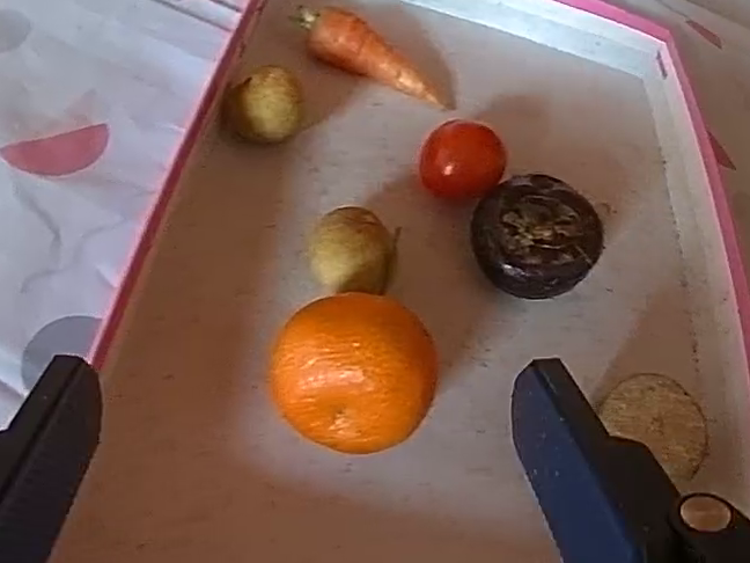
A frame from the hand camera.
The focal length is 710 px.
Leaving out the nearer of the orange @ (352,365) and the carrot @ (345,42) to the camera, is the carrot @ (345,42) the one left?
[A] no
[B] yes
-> B
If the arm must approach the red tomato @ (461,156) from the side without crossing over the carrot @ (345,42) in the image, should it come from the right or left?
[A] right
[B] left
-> A
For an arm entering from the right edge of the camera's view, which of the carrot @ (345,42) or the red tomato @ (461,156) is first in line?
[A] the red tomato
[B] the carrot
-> A
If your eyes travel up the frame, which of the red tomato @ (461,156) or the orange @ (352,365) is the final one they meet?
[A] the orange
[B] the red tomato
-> B
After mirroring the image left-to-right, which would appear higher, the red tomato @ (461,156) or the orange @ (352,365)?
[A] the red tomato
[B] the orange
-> A
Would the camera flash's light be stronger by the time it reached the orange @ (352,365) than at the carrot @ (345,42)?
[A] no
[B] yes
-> B
